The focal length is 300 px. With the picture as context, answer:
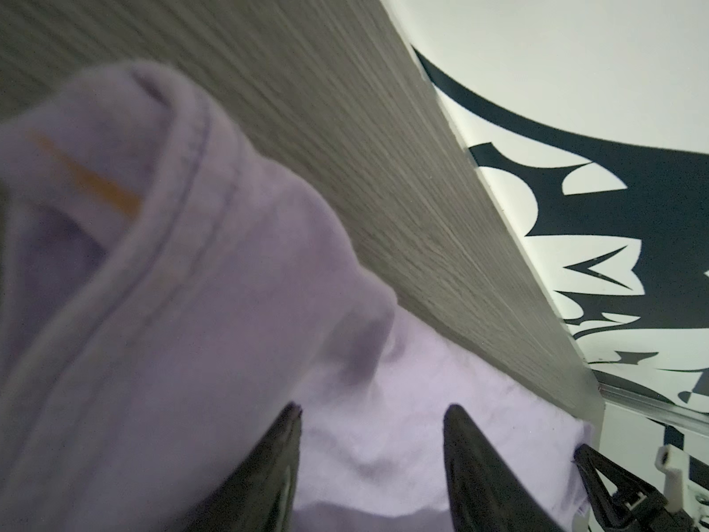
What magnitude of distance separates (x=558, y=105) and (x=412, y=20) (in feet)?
0.303

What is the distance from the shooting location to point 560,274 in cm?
31.8

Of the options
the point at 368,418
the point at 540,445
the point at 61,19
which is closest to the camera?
the point at 61,19

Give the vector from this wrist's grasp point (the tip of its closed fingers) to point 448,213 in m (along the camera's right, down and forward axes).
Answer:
(0.048, -0.075, 0.065)

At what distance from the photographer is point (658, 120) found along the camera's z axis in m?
0.147

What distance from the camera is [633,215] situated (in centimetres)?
20.9

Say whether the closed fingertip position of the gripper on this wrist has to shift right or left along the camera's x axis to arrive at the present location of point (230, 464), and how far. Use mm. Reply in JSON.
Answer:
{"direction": "left", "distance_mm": 38}

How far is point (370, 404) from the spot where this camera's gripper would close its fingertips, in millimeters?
34

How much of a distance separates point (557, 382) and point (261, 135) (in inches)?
16.13

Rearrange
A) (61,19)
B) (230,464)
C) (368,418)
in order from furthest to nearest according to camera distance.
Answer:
(368,418) → (230,464) → (61,19)

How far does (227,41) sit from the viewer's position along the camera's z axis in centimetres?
8.0

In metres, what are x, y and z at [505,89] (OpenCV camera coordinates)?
(0.087, -0.095, 0.164)

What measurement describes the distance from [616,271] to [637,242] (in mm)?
58

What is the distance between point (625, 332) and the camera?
15.38 inches

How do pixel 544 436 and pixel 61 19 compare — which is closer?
pixel 61 19

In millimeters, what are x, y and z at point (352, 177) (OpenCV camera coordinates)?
(0, -32, 113)

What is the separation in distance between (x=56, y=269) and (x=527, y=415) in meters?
0.337

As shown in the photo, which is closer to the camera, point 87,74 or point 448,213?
point 87,74

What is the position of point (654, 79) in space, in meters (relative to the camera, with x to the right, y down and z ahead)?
(0.143, -0.083, 0.132)

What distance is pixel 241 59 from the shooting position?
0.270ft

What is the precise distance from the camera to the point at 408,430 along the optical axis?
14.9cm

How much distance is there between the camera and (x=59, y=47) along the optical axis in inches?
2.37

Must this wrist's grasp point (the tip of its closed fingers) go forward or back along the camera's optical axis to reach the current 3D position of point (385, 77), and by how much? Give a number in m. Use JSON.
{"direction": "forward", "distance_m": 0.024}

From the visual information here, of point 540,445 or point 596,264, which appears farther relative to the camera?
point 540,445

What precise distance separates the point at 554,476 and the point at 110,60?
1.666 ft

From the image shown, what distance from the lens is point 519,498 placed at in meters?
0.060

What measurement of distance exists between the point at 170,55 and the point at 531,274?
277 millimetres
